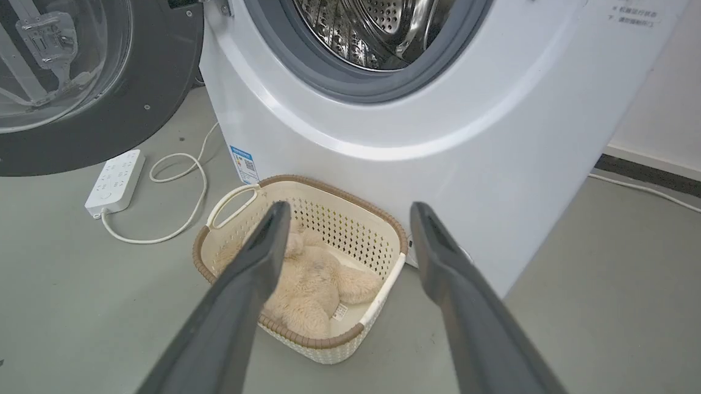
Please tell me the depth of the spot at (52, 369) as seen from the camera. Around 45.9 centimetres.
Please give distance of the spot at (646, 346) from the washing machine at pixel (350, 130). Around 58.6 centimetres.
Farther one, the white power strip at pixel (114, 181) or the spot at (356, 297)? The white power strip at pixel (114, 181).
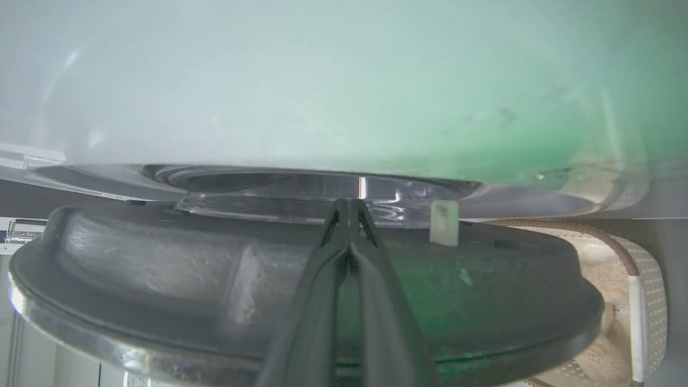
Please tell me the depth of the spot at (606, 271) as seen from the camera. Around 37.9 centimetres.
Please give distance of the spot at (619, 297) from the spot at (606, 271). Around 3.8 centimetres.
